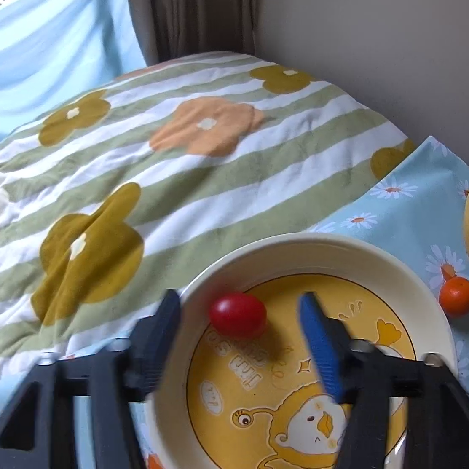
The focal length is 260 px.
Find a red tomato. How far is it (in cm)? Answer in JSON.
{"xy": [237, 314], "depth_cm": 14.6}
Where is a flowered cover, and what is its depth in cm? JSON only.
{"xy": [57, 236], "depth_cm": 42.1}
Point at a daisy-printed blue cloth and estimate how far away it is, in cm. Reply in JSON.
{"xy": [410, 215], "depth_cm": 22.8}
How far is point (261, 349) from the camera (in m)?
0.154
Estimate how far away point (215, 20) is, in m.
0.935
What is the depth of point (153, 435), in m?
0.098
